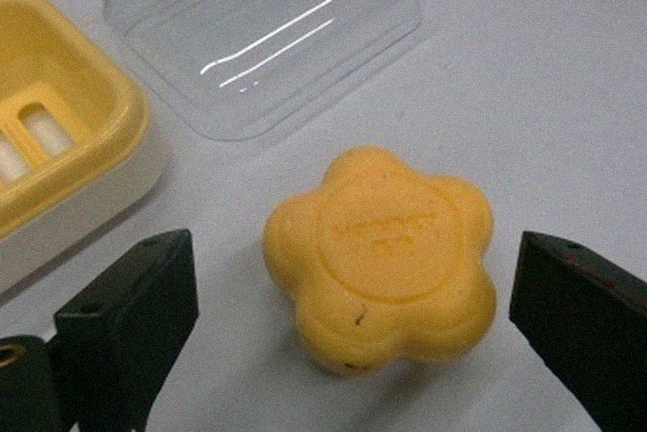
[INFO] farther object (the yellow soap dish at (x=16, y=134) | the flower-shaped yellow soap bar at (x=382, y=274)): the yellow soap dish
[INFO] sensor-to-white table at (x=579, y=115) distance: 7 inches
